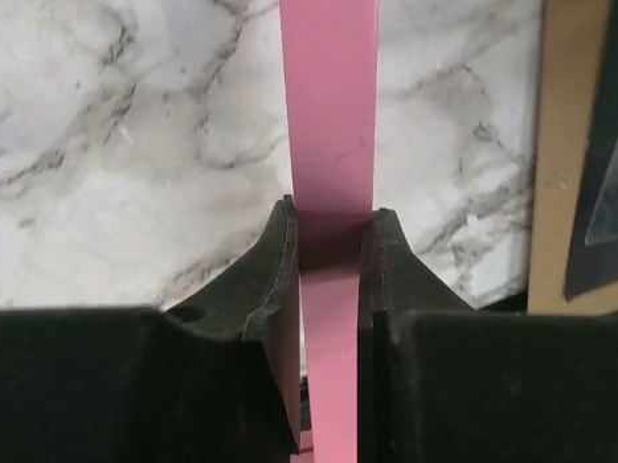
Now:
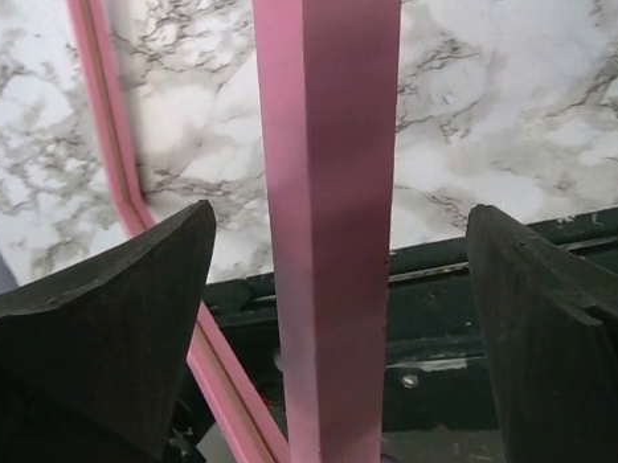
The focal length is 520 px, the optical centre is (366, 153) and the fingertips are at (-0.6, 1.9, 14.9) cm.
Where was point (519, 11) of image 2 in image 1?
[386, 173]
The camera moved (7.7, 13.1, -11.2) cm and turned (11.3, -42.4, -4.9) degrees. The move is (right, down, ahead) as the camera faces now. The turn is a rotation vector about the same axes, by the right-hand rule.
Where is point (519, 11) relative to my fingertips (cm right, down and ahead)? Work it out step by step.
Same point in image 1: (386, 173)
Lens distortion: small
Without the rotation = (386, 173) rotated by (-11.3, 42.4, 4.9) degrees = (882, 339)
Parallax in x = 882 - 519 = 363 px
Pixels from centre = 882 - 366 = 516 px
Depth = (focal length * move right - pixels from centre * move ahead) / parallax = (520 * 7.7 - 516 * (-11.2)) / 363 = (4004 - (-5779.2)) / 363 = 9783.2 / 363 = 27.0 cm
Right of the camera = (x - centre x) * depth / focal length = (519 - 366) * 27.0 / 520 = 7.9 cm
Down from the camera = (y - centre y) * depth / focal length = (11 - 153) * 27.0 / 520 = -7.4 cm
From the fingertips = (right, down, depth) - fingertips = (7.9, -7.4, 27.0) - (-0.6, 1.9, 14.9) = (8.5, -9.3, 12.1) cm
Is that point where the fingertips would close? no
